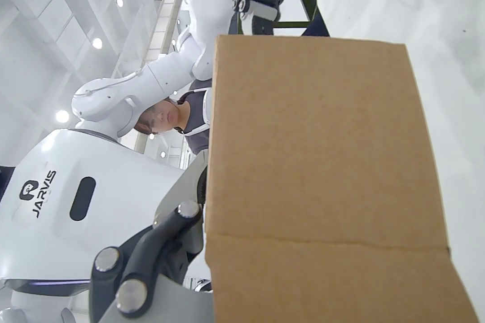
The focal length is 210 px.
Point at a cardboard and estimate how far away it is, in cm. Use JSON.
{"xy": [338, 290], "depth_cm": 4.8}
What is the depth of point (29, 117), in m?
3.780
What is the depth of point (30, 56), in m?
3.839
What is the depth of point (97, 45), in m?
4.961
